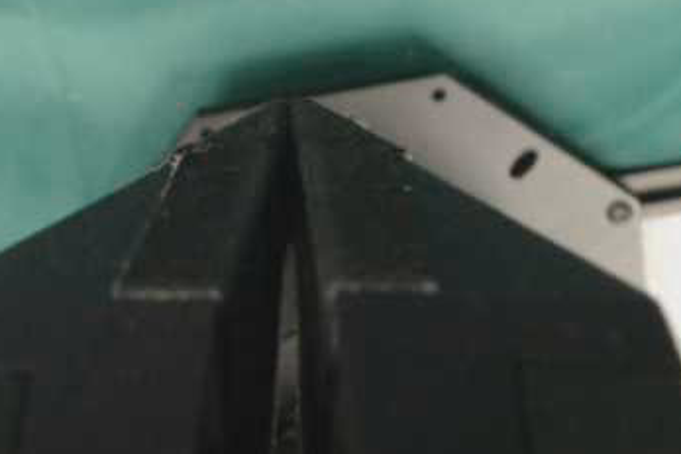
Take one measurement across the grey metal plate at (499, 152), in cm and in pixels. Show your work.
Physical span ≈ 10.6 cm
Edges: (376, 85), (641, 250)
Apparent span = √((641 - 376)² + (250 - 85)²) = 312 px
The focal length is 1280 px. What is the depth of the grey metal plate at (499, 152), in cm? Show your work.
Distance = focal length · physical span / apparent span = 1280 · 10.6 / 312 = 43.5 cm
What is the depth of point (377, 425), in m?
0.099
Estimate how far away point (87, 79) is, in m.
0.443
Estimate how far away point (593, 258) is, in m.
0.430
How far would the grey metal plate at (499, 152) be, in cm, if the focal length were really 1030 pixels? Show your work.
Distance = focal length · physical span / apparent span = 1030 · 10.6 / 312 = 35.0 cm
